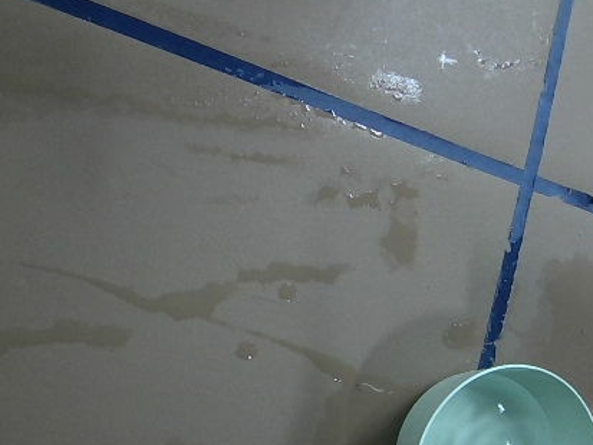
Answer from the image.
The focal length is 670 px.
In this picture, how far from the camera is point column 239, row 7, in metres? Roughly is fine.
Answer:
Estimated at 0.36 m.
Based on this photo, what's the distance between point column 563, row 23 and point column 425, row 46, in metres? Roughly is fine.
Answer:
Somewhere around 0.10 m.
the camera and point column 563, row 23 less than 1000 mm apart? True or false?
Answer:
true
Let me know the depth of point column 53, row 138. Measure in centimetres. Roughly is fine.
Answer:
About 33 cm.
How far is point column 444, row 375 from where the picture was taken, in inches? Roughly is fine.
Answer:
Somewhere near 15 in.
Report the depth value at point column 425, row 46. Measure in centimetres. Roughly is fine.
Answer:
About 39 cm.
